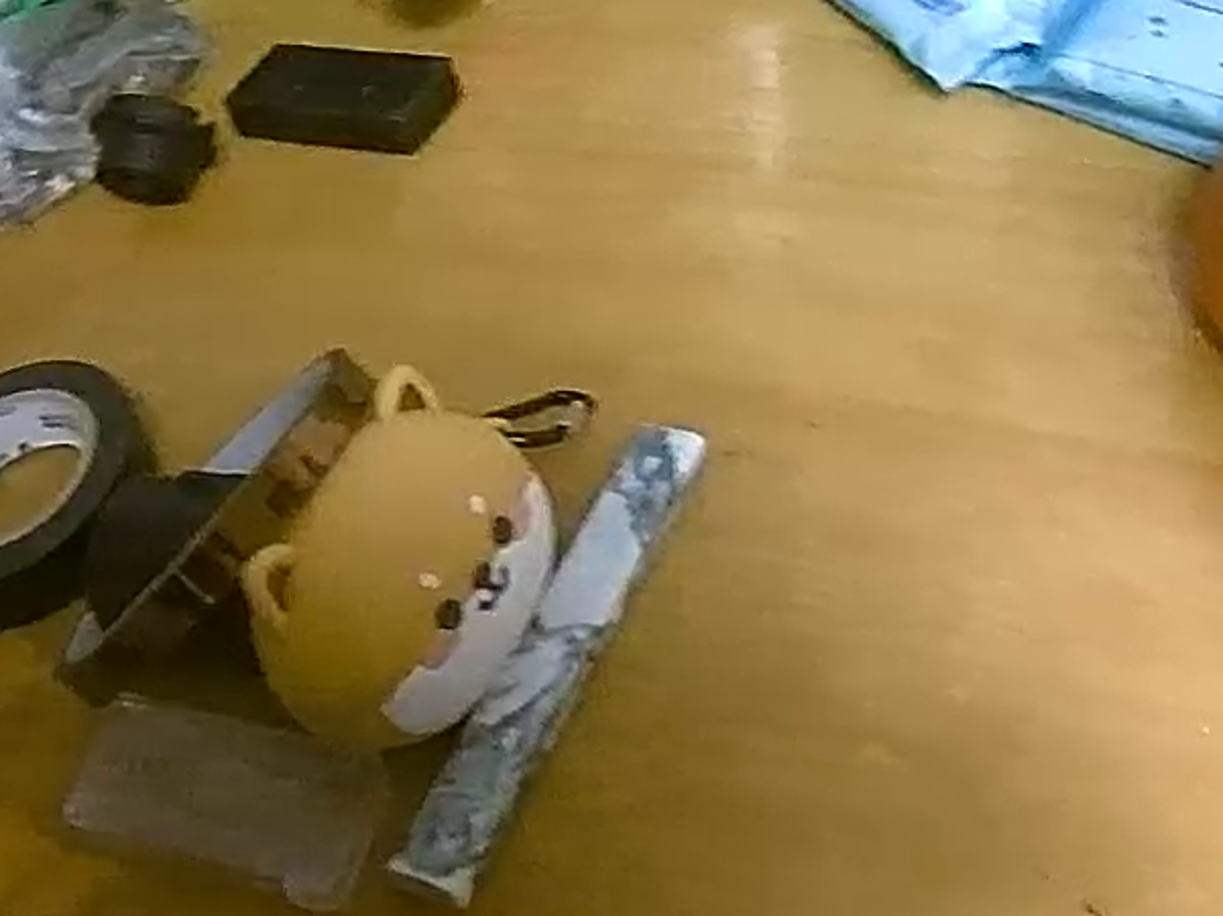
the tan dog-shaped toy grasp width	48 mm.
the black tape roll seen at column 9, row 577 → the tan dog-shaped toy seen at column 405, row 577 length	118 mm.
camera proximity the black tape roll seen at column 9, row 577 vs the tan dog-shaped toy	The tan dog-shaped toy.
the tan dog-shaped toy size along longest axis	68 mm.
